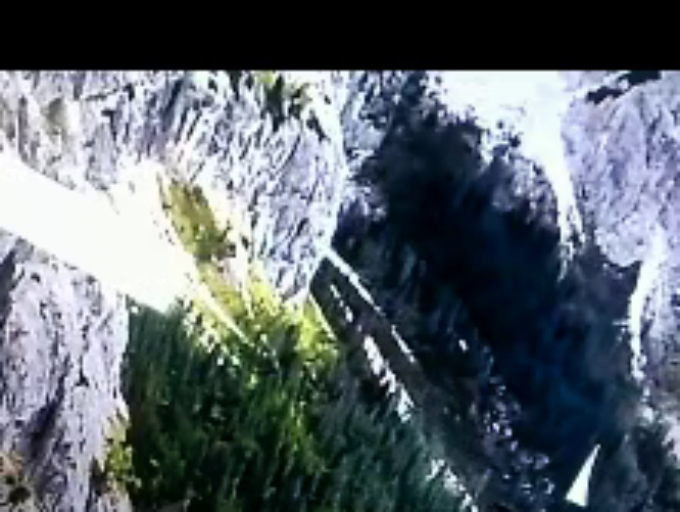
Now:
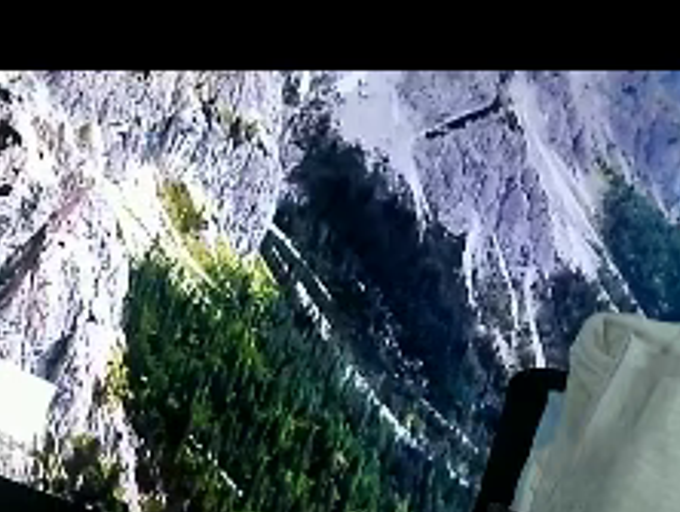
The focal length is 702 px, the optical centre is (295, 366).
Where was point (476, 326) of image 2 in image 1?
[639, 410]
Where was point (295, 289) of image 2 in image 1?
[362, 348]
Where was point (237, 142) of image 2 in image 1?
[278, 119]
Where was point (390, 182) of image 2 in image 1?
[520, 180]
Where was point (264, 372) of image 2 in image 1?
[316, 462]
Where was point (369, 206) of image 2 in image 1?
[482, 220]
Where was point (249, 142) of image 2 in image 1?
[297, 119]
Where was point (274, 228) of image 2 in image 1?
[333, 255]
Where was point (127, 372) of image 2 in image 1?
[132, 453]
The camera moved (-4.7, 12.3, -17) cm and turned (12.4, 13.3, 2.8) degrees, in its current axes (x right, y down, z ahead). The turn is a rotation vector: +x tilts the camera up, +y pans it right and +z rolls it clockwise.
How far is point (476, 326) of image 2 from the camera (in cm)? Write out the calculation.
In image 1: (639, 410)
Lens distortion: small
Without the rotation = (639, 410) rotated by (-12.4, -13.3, -2.8) degrees = (467, 545)
Disparity in y = 545 − 326 = 219 px
Pixels from centre = 545 − 366 = 179 px
Depth = (focal length × move down − pixels from centre × move ahead) ÷ disparity = (702 × 12.3 − 179 × (-17)) ÷ 219 = (8634.6 − (-3043)) ÷ 219 = 11677.6 ÷ 219 = 53.3 cm
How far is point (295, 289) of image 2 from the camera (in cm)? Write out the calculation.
In image 1: (362, 348)
Lens distortion: small
Without the rotation = (362, 348) rotated by (-12.4, -13.3, -2.8) degrees = (200, 503)
Disparity in y = 503 − 289 = 214 px
Pixels from centre = 503 − 366 = 137 px
Depth = (focal length × move down − pixels from centre × move ahead) ÷ disparity = (702 × 12.3 − 137 × (-17)) ÷ 214 = (8634.6 − (-2329)) ÷ 214 = 10963.6 ÷ 214 = 51.2 cm
